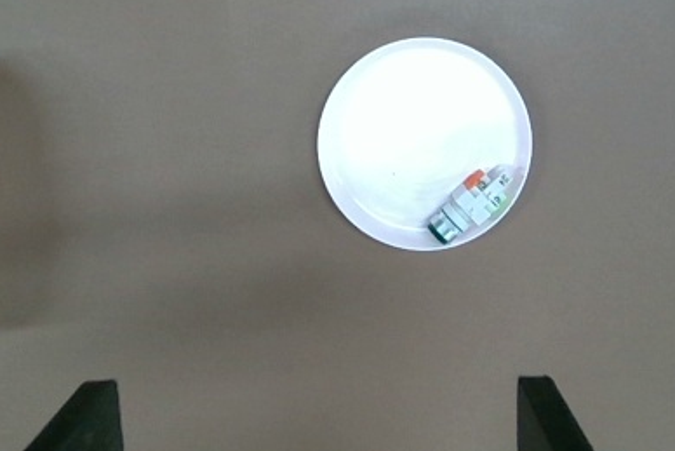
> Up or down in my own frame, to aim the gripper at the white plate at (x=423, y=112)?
up
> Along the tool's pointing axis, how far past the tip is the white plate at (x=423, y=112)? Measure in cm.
43.3
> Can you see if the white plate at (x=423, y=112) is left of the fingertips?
No
